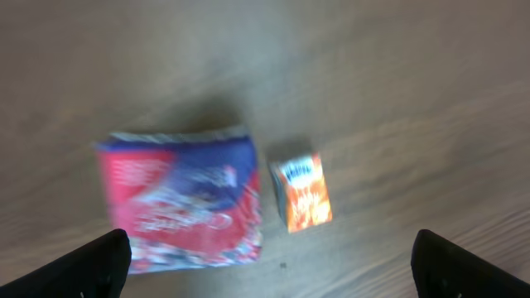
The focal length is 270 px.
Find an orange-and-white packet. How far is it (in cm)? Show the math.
Location: (304, 206)
Edges: (278, 198), (327, 187)
Apparent size = √((327 − 278)² + (198 − 187)²) = 50 px
Actual size ≈ 5.1 cm
Depth = focal length × actual size / apparent size = 270 × 5.1 / 50 = 27.5 cm
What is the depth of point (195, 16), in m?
0.260
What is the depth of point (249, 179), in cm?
23.7
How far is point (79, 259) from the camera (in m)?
0.069
